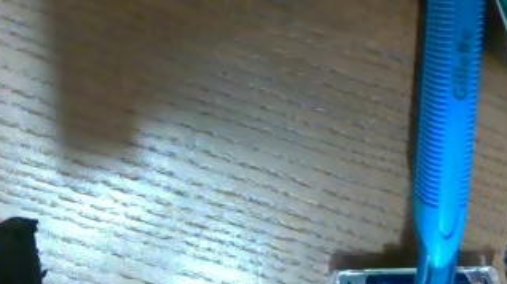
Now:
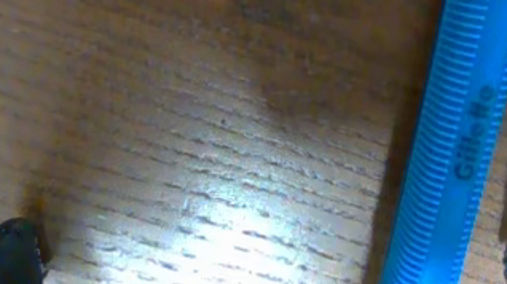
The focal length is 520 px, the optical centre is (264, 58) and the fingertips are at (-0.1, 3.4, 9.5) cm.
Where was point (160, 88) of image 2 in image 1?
[177, 47]
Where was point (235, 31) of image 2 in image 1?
[234, 3]
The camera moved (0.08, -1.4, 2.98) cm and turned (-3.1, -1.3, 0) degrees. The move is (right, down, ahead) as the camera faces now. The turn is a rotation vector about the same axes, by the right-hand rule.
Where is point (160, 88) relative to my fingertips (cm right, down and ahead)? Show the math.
Match in image 1: (177, 47)
Lens distortion: small
Corrected for the turn = (177, 47) rotated by (3.1, 1.3, 0) degrees = (189, 19)
Shift in y = 19 - 88 = -69 px
Pixels from centre = 19 - 58 = -39 px
Depth = (focal length × move down - pixels from centre × move ahead) / shift = (520 × (-1.4) - (-39) × 2.98) / (-69) = (-728 - (-116.22)) / (-69) = -611.78 / (-69) = 8.9 cm
Right of the camera = (x - centre x) × depth / focal length = (160 - 264) × 8.9 / 520 = -1.8 cm
Down from the camera = (y - centre y) × depth / focal length = (88 - 58) × 8.9 / 520 = 0.5 cm
Offset = (right, down, depth) - fingertips = (-1.8, 0.5, 8.9) - (-0.1, 3.4, 9.5) = (-1.7, -2.9, -0.6) cm
If I closed now, would that point be between the fingertips? no
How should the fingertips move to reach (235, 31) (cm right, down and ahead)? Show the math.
Match in image 1: (234, 3)
Lens distortion: small
Corrected for the turn = (234, 3) rotated by (3.1, 1.3, 0) degrees = (246, -26)
Shift in y = -26 - 31 = -57 px
Pixels from centre = -26 - 58 = -84 px
Depth = (focal length × move down - pixels from centre × move ahead) / shift = (520 × (-1.4) - (-84) × 2.98) / (-57) = (-728 - (-250.32)) / (-57) = -477.68 / (-57) = 8.4 cm
Right of the camera = (x - centre x) × depth / focal length = (235 - 264) × 8.4 / 520 = -0.5 cm
Down from the camera = (y - centre y) × depth / focal length = (31 - 58) × 8.4 / 520 = -0.4 cm
Offset = (right, down, depth) - fingertips = (-0.5, -0.4, 8.4) - (-0.1, 3.4, 9.5) = (-0.4, -3.8, -1.1) cm
If I closed now, would that point be between the fingertips? no
